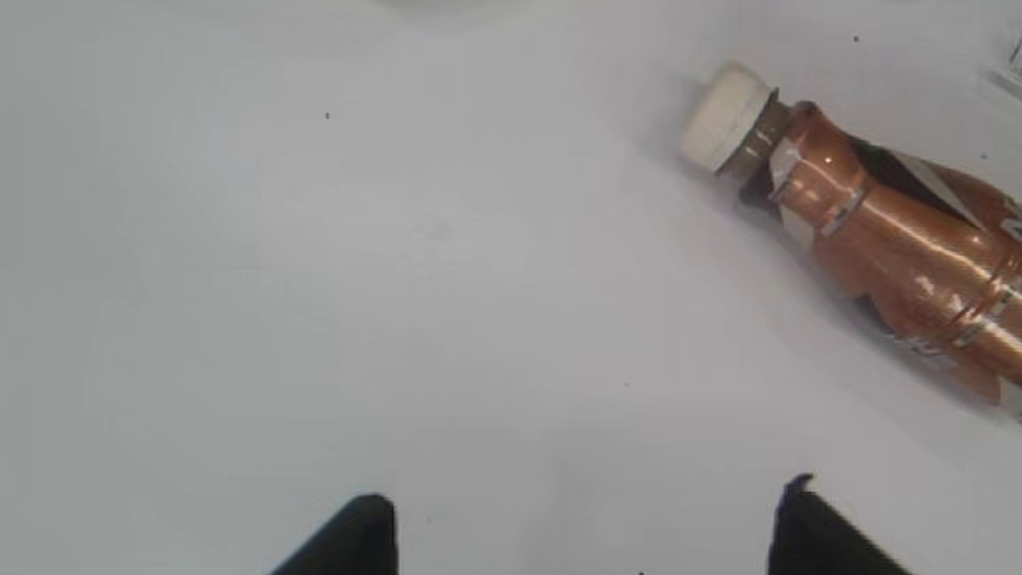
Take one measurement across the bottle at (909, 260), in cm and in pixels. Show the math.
Physical size: about 5.2 cm
Endpoints: (868, 318), (970, 176)
Size in pixels = sqrt((970 - 868)^2 + (318 - 176)^2) = 175 px
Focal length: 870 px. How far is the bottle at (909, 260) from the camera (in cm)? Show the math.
Distance from the camera = focal length * physical size / size in pixels = 870 * 5.2 / 175 = 25.9 cm
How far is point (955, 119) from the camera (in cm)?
31.7
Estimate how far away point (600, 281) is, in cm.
30.3
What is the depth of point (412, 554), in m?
0.298
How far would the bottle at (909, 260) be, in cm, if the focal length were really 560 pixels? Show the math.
Distance from the camera = focal length * physical size / size in pixels = 560 * 5.2 / 175 = 16.6 cm
